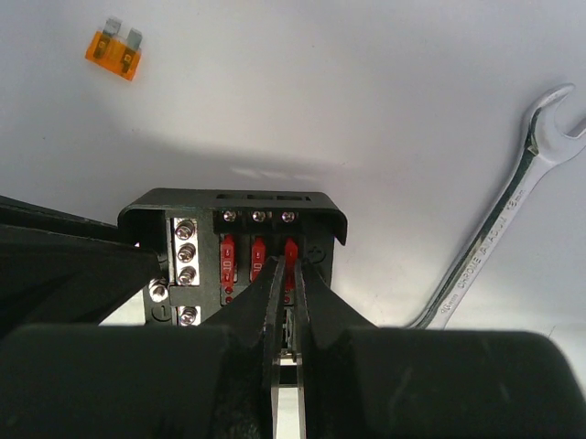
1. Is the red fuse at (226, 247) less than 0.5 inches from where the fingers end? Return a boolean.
false
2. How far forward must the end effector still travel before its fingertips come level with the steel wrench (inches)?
roughly 2 inches
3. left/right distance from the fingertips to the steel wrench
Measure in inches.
5 inches right
